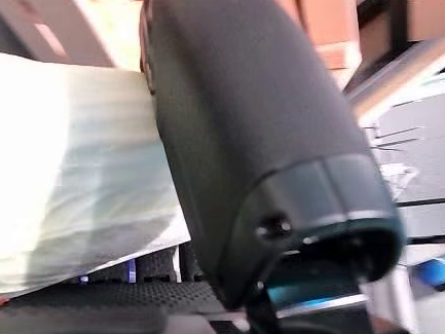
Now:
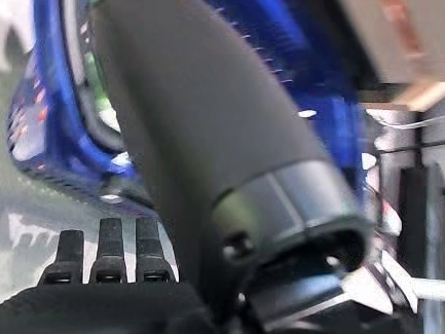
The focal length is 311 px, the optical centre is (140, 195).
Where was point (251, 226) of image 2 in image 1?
moved
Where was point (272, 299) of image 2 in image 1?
on the gripper
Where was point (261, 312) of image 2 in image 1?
on the gripper
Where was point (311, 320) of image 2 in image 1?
on the gripper
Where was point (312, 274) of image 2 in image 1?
on the gripper
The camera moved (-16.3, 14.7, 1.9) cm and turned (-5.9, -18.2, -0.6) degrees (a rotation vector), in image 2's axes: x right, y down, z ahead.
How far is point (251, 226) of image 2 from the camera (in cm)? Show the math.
Same point in image 1: it moved, so can't triangulate
Estimated depth ~ 5.3 cm
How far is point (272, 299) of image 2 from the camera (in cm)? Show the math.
Same point in image 1: it moves with the camera, so can't triangulate
Estimated depth ~ 5.8 cm
